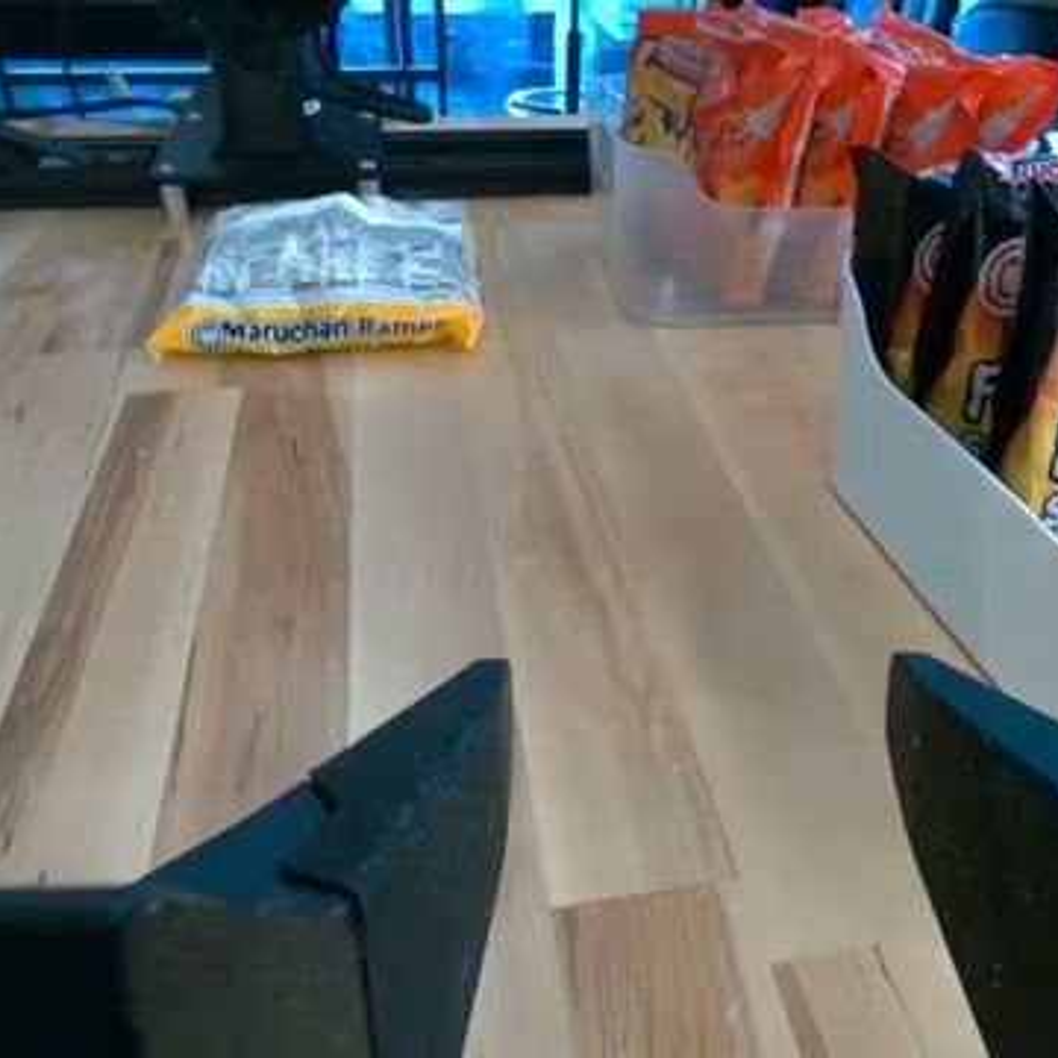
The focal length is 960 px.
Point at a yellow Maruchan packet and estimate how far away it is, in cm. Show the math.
Position in the image: (339, 274)
Edge pixels: (199, 278), (475, 269)
Apparent span = √((475 − 199)² + (278 − 269)²) = 276 px
True span ≈ 11.9 cm
Distance = focal length × true span / apparent span = 960 × 11.9 / 276 = 41.4 cm
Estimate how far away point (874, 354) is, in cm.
30.0
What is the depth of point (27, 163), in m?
0.522
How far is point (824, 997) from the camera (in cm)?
19.8
